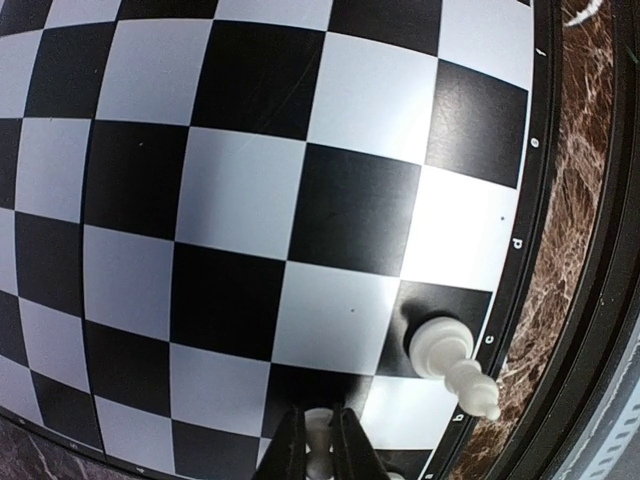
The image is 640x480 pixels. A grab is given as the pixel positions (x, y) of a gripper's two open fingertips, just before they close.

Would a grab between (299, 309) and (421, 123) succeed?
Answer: No

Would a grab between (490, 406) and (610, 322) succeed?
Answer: No

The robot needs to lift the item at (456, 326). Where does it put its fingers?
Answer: [[386, 347], [498, 360]]

